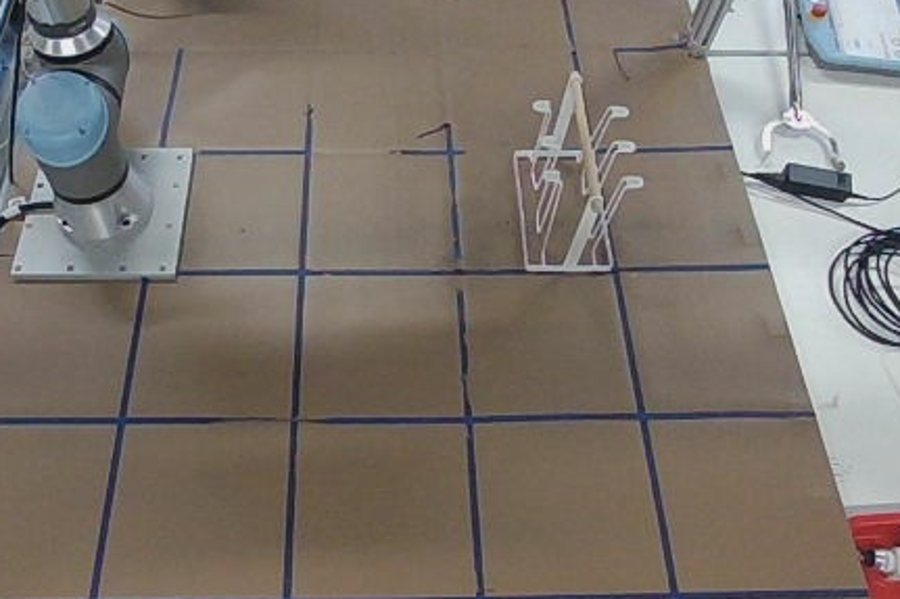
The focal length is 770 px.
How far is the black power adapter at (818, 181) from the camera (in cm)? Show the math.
Real span ≈ 11.5 cm
Edges: (783, 177), (853, 185)
Span in pixels = √((853 - 783)² + (185 - 177)²) = 70 px
Distance from the camera = focal length · real span / span in pixels = 770 · 11.5 / 70 = 126.5 cm
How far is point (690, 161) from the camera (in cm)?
127.7
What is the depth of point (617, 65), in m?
1.394
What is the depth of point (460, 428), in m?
1.054
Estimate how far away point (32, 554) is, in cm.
97.7
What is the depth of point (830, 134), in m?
1.397
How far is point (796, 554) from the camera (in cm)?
96.5
